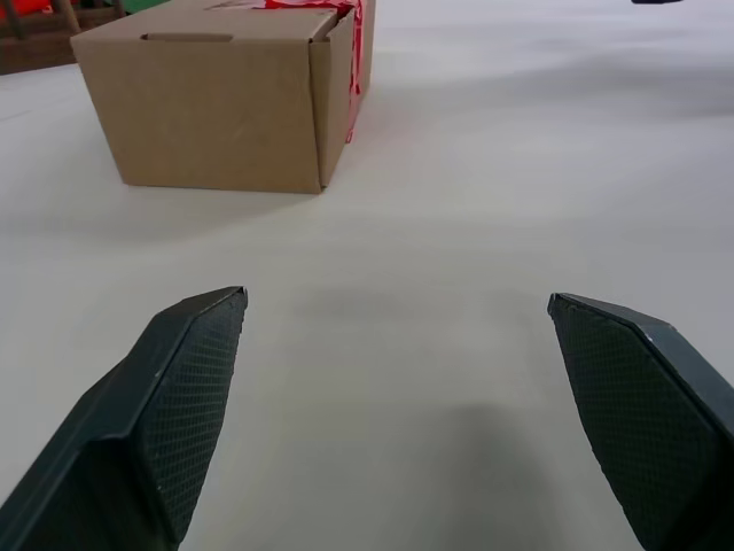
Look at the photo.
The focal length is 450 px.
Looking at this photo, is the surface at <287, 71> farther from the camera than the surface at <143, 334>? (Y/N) Y
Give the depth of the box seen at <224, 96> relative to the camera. 16.4 cm
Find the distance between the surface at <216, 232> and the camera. 16.4 cm
